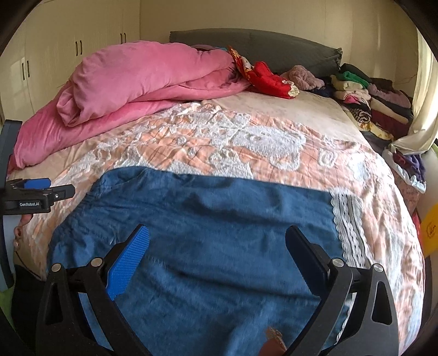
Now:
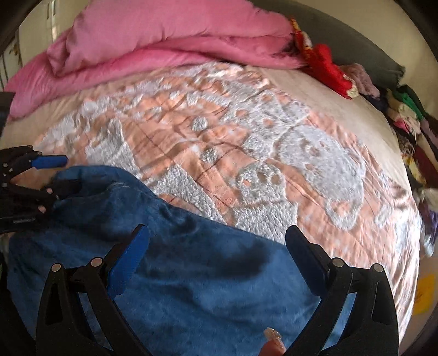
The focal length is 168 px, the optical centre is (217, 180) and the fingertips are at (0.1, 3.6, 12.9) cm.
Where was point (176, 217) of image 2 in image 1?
[182, 176]
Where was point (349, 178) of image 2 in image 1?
[288, 146]
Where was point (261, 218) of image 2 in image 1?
[227, 172]
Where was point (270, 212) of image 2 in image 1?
[232, 169]
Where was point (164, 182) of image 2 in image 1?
[171, 168]
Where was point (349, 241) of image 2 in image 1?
[295, 175]
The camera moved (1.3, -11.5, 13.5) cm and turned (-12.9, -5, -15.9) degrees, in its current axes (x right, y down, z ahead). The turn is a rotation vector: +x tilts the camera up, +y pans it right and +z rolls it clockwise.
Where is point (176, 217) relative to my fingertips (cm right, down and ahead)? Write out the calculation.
Same point in image 1: (182, 176)
Lens distortion: small
Corrected for the turn = (182, 176) rotated by (12.9, 5, 15.9) degrees = (204, 130)
Parallax in y = 130 - 217 = -87 px
Pixels from centre = 130 - 180 = -50 px
Depth = (focal length * move down - pixels from centre * move ahead) / parallax = (168 * (-11.5) - (-50) * 13.5) / (-87) = (-1932 - (-675)) / (-87) = -1257 / (-87) = 14.4 cm
Right of the camera ~ -3.7 cm
Down from the camera ~ 3.3 cm
From the fingertips = (right, down, depth) - fingertips = (-3.7, 3.3, 14.4) - (0.1, 3.6, 12.9) = (-3.8, -0.3, 1.5) cm
Is that point where the fingertips would close? no
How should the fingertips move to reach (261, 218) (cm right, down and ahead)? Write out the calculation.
Same point in image 1: (227, 172)
Lens distortion: small
Corrected for the turn = (227, 172) rotated by (12.9, 5, 15.9) degrees = (250, 139)
Parallax in y = 139 - 218 = -79 px
Pixels from centre = 139 - 180 = -41 px
Depth = (focal length * move down - pixels from centre * move ahead) / parallax = (168 * (-11.5) - (-41) * 13.5) / (-79) = (-1932 - (-553.5)) / (-79) = -1378.5 / (-79) = 17.4 cm
Right of the camera ~ 4.7 cm
Down from the camera ~ 4.2 cm
From the fingertips = (right, down, depth) - fingertips = (4.7, 4.2, 17.4) - (0.1, 3.6, 12.9) = (4.6, 0.6, 4.5) cm
Is that point where the fingertips would close? no
